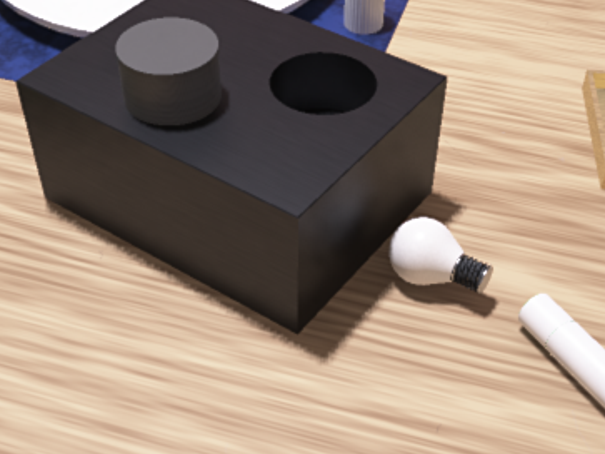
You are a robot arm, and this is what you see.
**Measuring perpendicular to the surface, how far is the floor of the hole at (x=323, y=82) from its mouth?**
About 2.7 cm.

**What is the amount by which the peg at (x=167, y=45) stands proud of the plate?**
About 2.1 cm.

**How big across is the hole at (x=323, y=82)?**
About 4.1 cm.

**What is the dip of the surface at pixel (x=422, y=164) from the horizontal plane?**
About 90°.

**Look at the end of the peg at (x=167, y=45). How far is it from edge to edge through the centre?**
About 3.6 cm.

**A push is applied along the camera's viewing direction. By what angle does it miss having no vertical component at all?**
About 43°.

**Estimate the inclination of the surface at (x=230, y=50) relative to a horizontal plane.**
About 0°.

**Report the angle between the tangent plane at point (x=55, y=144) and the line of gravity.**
About 0°.

